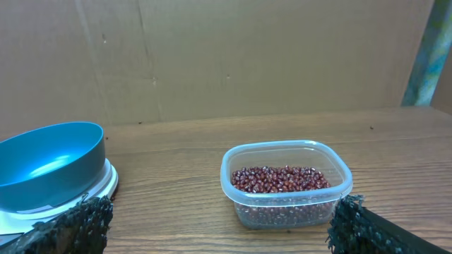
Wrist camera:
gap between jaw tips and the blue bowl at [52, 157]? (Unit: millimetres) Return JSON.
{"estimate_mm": 422}

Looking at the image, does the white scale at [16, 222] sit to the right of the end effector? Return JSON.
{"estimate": false}

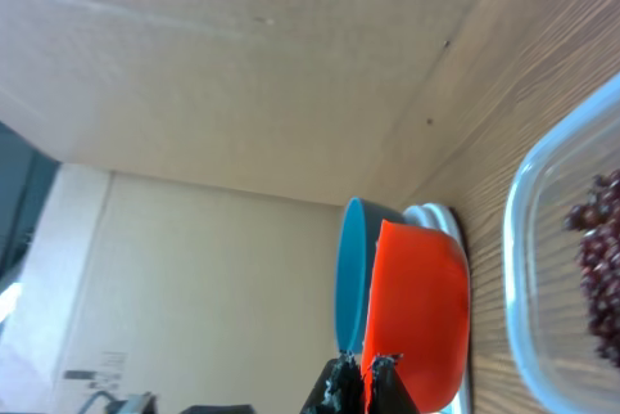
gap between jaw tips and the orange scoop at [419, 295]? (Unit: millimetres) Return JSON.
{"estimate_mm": 30}

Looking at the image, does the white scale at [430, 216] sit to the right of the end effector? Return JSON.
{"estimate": true}

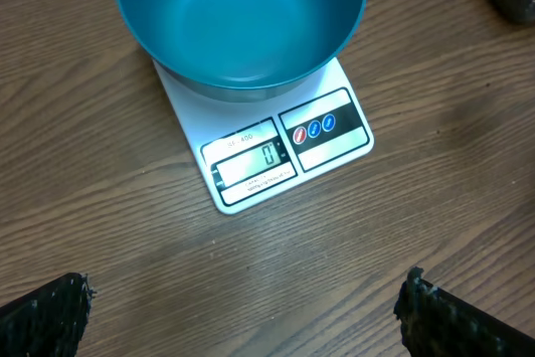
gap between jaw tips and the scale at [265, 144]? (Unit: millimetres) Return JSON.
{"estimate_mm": 194}

